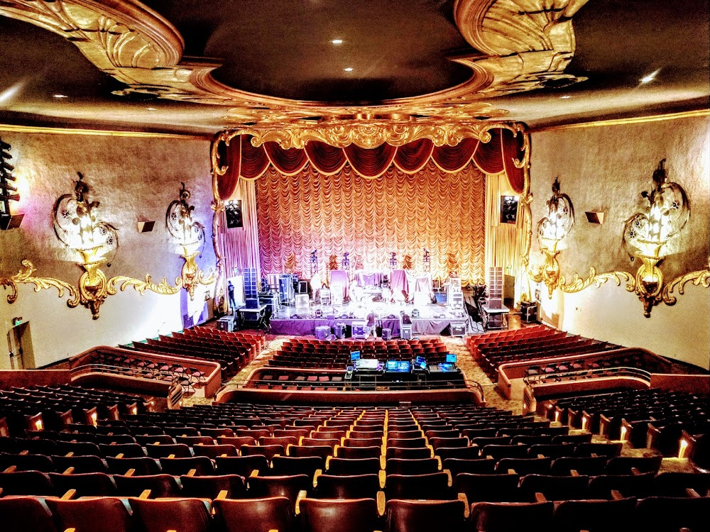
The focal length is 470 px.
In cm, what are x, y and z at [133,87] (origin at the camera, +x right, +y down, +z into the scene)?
(-399, -321, 849)

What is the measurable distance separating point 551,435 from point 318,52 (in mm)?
6094

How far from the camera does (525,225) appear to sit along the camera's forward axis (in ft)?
56.4

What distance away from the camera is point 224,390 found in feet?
36.1

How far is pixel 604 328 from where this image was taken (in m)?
14.5

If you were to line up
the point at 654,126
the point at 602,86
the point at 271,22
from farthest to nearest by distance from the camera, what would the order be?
the point at 654,126 → the point at 602,86 → the point at 271,22

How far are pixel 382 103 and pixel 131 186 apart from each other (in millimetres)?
8470

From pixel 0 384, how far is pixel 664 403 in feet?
46.1

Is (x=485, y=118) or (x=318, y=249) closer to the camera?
(x=485, y=118)

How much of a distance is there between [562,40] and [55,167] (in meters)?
12.7

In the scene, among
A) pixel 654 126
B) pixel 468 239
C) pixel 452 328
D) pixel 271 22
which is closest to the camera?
pixel 271 22

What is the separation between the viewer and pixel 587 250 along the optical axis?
1466 cm

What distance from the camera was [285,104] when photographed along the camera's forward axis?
1095 cm

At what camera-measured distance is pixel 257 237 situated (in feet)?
67.2

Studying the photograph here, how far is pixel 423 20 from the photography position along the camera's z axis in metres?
5.22

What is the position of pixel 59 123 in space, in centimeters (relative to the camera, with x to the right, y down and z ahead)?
(-784, -378, 1254)

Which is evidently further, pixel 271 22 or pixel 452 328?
pixel 452 328

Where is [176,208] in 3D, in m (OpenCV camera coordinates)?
(-6.15, -1.97, 16.27)

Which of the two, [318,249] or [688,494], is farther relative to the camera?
[318,249]

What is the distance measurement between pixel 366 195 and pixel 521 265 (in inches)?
274

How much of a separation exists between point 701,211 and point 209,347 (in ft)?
44.5

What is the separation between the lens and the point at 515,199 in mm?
18078

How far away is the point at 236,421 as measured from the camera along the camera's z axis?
7531 mm
